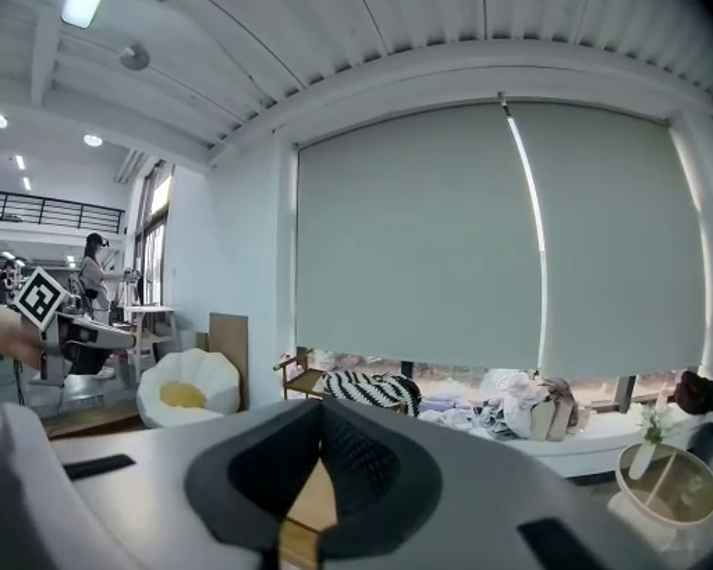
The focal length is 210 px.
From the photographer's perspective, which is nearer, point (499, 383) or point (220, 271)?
point (499, 383)

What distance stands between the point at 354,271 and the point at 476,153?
44.21 inches

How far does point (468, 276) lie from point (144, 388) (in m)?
2.463

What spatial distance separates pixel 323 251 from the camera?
1.564 m

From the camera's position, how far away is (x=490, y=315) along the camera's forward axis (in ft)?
3.762

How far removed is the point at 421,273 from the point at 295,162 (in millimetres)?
1406

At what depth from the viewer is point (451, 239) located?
4.082ft

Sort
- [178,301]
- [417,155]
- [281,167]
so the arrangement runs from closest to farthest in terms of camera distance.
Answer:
[417,155]
[281,167]
[178,301]

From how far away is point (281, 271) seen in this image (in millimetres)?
1524

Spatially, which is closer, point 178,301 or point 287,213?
point 287,213

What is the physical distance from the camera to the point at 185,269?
2.004 meters

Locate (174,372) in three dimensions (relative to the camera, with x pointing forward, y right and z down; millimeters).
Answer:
(1343, -1543, 747)

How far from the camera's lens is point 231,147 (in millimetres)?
1615

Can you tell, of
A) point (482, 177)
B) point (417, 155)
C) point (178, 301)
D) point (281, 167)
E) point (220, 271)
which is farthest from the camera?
point (178, 301)

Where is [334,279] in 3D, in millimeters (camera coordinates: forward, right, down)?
(1523, -154, -41)

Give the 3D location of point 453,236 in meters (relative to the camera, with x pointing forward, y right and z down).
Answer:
(1.242, 0.587, -0.296)

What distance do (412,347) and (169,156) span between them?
8.999ft

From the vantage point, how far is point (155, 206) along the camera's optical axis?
3.131 metres

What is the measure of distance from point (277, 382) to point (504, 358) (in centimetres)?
154.4

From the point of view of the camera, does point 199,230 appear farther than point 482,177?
Yes

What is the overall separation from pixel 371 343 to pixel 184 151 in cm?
250.3

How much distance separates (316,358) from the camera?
179.0 centimetres

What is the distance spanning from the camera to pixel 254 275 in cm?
155.8
